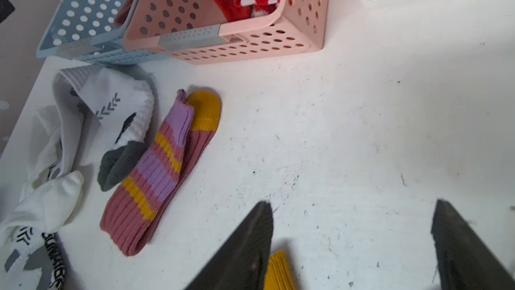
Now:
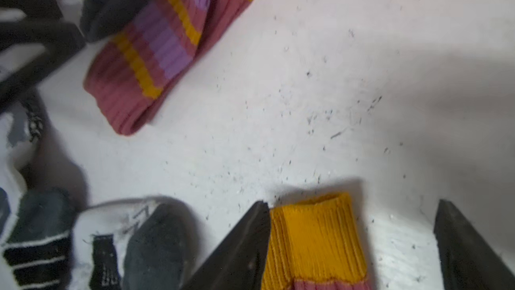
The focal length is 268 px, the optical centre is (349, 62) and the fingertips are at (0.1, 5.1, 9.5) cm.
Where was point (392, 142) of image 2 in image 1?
[308, 204]
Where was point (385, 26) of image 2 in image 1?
[296, 127]
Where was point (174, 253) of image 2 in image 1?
out of view
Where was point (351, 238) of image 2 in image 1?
[285, 283]
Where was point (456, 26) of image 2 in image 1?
[334, 117]
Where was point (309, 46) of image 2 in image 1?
[253, 152]
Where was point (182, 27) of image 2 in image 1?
[169, 162]
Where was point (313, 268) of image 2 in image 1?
out of view
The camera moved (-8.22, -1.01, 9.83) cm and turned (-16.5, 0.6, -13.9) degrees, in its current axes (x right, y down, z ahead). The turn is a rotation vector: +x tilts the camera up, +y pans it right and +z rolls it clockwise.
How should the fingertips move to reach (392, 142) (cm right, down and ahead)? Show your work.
Match in image 1: (308, 204)
Lens distortion: small
With the camera's turn undone = (308, 204) rotated by (16.5, -0.6, 13.9) degrees = (288, 104)
Shift in x = 288 − 392 = -104 px
Pixels from centre = 288 − 349 = -61 px
Depth = (focal length × move right − pixels from centre × move ahead) / shift = (268 × (-8.22) − (-61) × 9.83) / (-104) = (-2202.96 − (-599.63)) / (-104) = -1603.33 / (-104) = 15.4 cm
Right of the camera ≈ 2.4 cm
Down from the camera ≈ 4.3 cm
Offset = (right, down, depth) − fingertips = (2.4, 4.3, 15.4) − (0.1, 5.1, 9.5) = (2.3, -0.8, 5.9) cm
Would closing now pinch that exact spot? no
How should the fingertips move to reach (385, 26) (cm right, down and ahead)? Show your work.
Match in image 1: (296, 127)
Lens distortion: small
With the camera's turn undone = (296, 127) rotated by (16.5, -0.6, 13.9) degrees = (290, 35)
Shift in x = 290 − 385 = -95 px
Pixels from centre = 290 − 349 = -59 px
Depth = (focal length × move right − pixels from centre × move ahead) / shift = (268 × (-8.22) − (-59) × 9.83) / (-95) = (-2202.96 − (-579.97)) / (-95) = -1622.99 / (-95) = 17.1 cm
Right of the camera = (x − centre x) × depth / focal length = (385 − 349) × 17.1 / 268 = 2.3 cm
Down from the camera = (y − centre y) × depth / focal length = (26 − 62) × 17.1 / 268 = -2.3 cm
Offset = (right, down, depth) − fingertips = (2.3, -2.3, 17.1) − (0.1, 5.1, 9.5) = (2.2, -7.4, 7.6) cm
Would closing now pinch that exact spot? no
